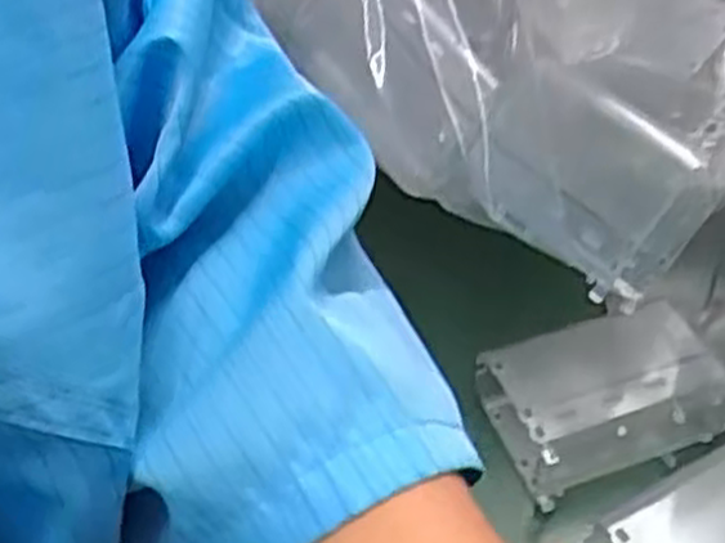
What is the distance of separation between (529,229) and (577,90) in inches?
1.47

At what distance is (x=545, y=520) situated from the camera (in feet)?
0.841

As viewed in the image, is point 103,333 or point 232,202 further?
point 232,202

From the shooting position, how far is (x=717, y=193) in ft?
0.793

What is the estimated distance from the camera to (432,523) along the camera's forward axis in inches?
7.35

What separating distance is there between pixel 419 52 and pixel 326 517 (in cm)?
13.3

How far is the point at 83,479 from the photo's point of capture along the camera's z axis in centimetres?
18.3

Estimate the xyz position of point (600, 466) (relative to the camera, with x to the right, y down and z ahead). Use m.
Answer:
(0.061, 0.050, 0.263)

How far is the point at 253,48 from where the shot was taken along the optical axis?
10.94 inches

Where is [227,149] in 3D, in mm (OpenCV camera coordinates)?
(-30, -27, 231)

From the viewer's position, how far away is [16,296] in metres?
0.170

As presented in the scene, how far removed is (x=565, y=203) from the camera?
25.0cm

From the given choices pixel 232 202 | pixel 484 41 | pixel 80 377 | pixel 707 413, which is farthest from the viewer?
pixel 484 41

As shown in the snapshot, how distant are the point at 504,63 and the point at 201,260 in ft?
0.319

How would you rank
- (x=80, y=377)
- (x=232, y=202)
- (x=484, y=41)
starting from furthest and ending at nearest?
1. (x=484, y=41)
2. (x=232, y=202)
3. (x=80, y=377)

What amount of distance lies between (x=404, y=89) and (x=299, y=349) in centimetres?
10.5

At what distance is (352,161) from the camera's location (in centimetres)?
24.2

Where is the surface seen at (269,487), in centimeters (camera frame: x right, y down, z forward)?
(-1.7, 4.0, 18.9)

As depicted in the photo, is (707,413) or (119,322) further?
(707,413)

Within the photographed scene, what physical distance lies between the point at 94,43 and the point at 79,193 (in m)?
0.028

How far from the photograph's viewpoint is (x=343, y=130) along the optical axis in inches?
9.60

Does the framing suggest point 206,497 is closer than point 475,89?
Yes

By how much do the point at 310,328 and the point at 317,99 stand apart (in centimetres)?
6.5
